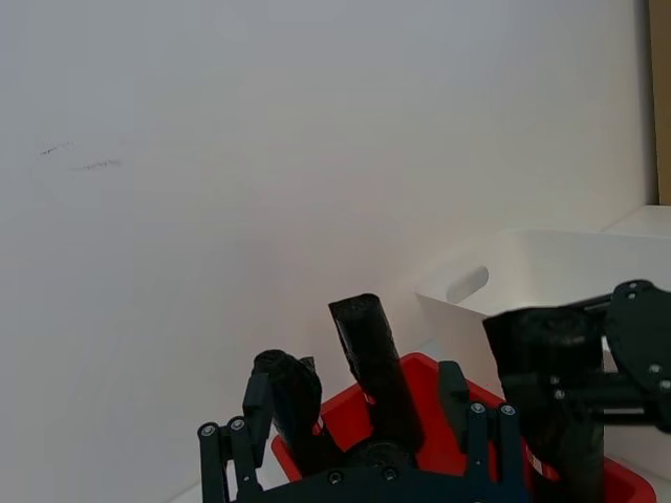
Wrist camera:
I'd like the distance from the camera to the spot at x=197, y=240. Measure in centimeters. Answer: The depth is 42.1 cm.
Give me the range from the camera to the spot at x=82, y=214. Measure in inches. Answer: 14.7 in.
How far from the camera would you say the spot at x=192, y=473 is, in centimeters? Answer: It's roughly 44.5 cm from the lens.
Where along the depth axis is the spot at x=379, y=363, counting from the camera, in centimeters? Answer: About 36.8 cm.
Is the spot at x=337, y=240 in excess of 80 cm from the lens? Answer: no
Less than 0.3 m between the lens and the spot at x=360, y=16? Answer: no
